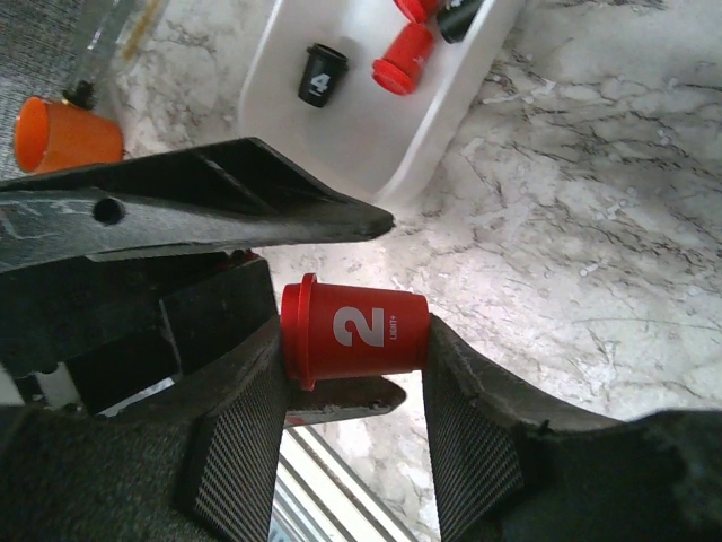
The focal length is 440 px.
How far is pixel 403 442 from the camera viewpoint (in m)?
0.339

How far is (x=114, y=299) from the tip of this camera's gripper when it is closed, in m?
0.083

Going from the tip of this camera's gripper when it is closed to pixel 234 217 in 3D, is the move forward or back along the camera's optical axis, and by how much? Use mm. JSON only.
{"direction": "back", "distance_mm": 22}

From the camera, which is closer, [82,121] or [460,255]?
[460,255]

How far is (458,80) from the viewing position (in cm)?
26.3

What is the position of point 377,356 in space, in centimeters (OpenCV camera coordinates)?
(0.4, 2.4, 12.9)

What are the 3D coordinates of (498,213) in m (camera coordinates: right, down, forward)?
(0.092, -0.041, 0.304)

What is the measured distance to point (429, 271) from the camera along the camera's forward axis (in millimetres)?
330

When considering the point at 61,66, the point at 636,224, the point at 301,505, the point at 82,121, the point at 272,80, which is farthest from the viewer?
the point at 61,66

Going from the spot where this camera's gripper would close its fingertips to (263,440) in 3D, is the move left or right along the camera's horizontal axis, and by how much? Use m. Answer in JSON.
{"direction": "left", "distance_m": 0.017}

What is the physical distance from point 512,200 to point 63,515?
11.75 inches

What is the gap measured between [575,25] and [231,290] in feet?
0.886

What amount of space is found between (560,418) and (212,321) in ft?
0.485

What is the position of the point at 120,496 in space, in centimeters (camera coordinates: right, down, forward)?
(-2.7, 2.4, 4.8)

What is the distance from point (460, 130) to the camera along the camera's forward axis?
319mm

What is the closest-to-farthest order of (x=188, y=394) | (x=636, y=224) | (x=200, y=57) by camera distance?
(x=188, y=394) → (x=636, y=224) → (x=200, y=57)

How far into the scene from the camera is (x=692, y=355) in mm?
246

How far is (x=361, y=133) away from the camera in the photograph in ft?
1.181

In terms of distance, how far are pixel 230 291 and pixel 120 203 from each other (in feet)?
0.223

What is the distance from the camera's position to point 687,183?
249 mm

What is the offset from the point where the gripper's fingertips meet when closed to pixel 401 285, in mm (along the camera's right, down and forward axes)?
(35, -9, 193)

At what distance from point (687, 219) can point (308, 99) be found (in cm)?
27.8

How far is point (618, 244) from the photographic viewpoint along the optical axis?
26.6 centimetres

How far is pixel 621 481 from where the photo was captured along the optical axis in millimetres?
41

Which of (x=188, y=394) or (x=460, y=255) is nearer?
(x=188, y=394)

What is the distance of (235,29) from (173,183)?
0.365 meters

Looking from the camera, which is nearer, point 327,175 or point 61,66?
point 327,175
